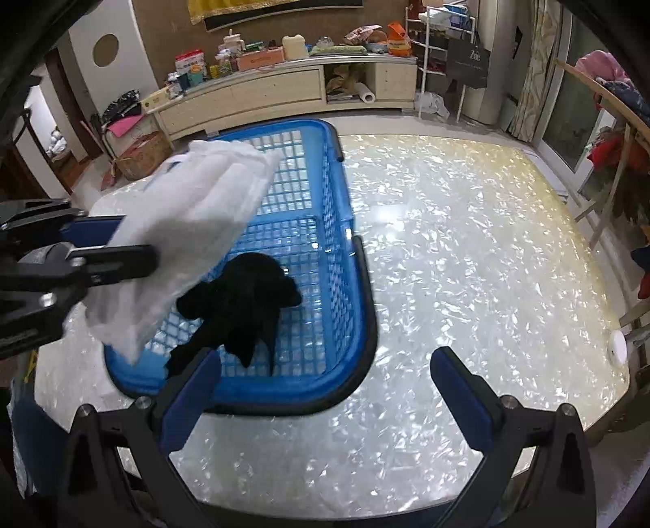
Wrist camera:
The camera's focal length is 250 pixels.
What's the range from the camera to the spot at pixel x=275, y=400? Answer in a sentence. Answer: From where the picture was taken, the spot at pixel x=275, y=400 is about 10.0 centimetres away.
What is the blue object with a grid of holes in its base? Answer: It is a plastic basket.
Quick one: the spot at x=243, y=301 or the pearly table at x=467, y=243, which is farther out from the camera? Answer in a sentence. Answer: Comparing the pearly table at x=467, y=243 with the spot at x=243, y=301, the object at greater depth is the pearly table.
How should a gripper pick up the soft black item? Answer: Pinch a raised fold from above and lift it gently so it doesn't snag.
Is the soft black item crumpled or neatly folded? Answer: Crumpled
